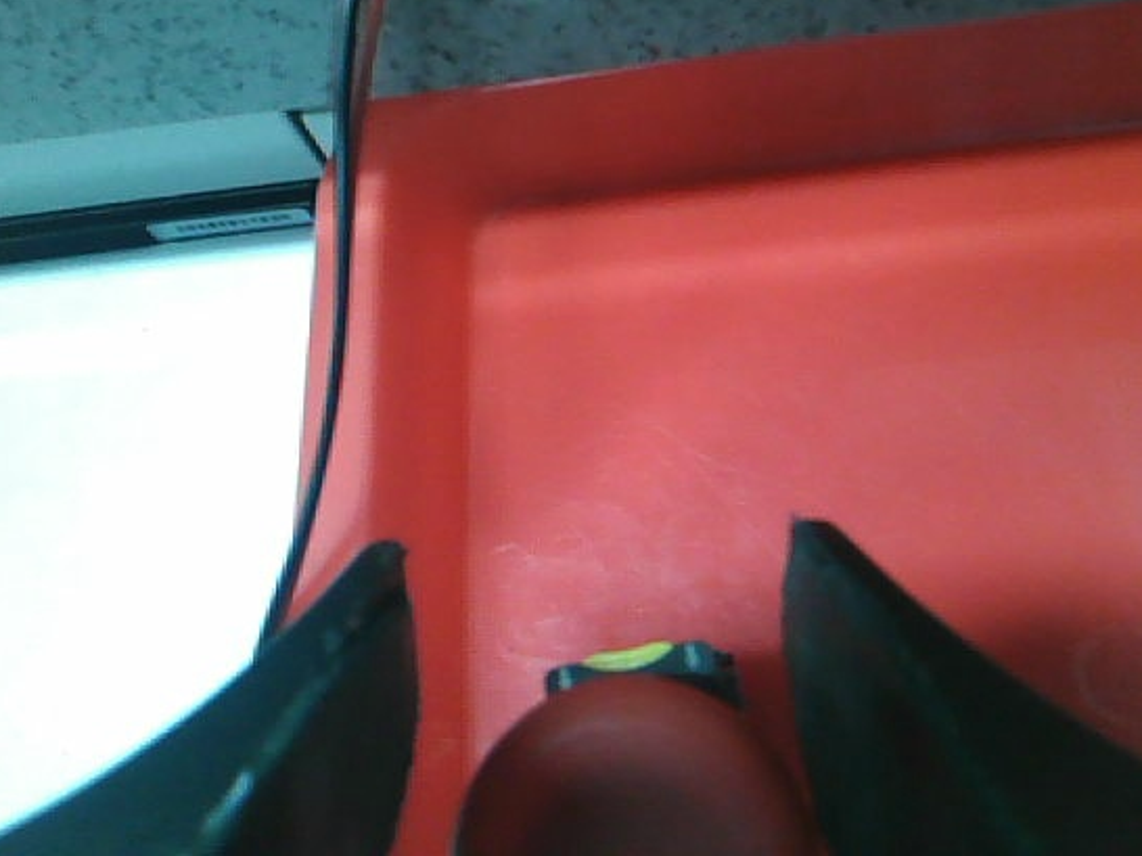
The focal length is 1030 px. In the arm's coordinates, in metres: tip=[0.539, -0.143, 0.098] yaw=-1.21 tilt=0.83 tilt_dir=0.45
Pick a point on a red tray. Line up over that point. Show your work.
Red tray: at (852, 281)
Where the gripper would land: (644, 679)
Offset right in the image ≈ 0.045 m
Offset up in the image ≈ 0.079 m
Image right, in the arm's axes = (cos(yaw), sin(yaw)) = (cos(-1.21), sin(-1.21)) = (0.353, -0.936)
Image up, in the arm's axes = (-sin(yaw), cos(yaw)) = (0.936, 0.353)
Move = offset right × image right + offset up × image up = 0.045 × (0.353, -0.936) + 0.079 × (0.936, 0.353) = (0.090, -0.014) m
New position = tip + move = (0.539, -0.143) + (0.090, -0.014) = (0.629, -0.157) m
Length of the move = √(0.090² + (-0.014)²) = 0.091 m
Lined up already (within 0.02 m)? 0.091 ≥ 0.02, so no
